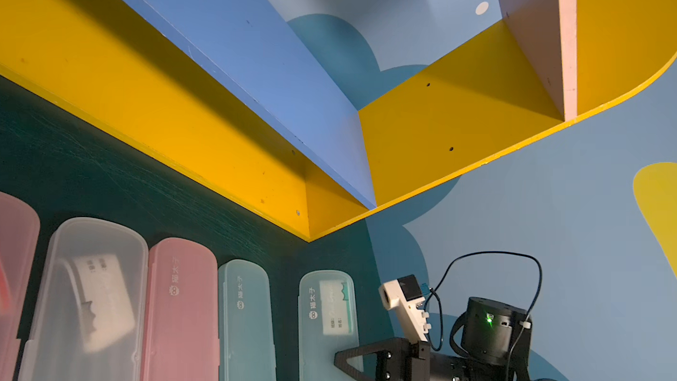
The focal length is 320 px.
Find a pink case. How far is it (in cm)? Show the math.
Pixel: (179, 376)
Endpoints: (144, 357), (219, 357)
Size in pixels = 219 - 144 = 75 px
Physical size: about 7.3 cm
Depth = focal length * physical size / size in pixels = 320 * 7.3 / 75 = 31.1 cm
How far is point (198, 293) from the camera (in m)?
0.34
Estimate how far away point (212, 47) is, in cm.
28.6
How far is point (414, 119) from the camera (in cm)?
51.0
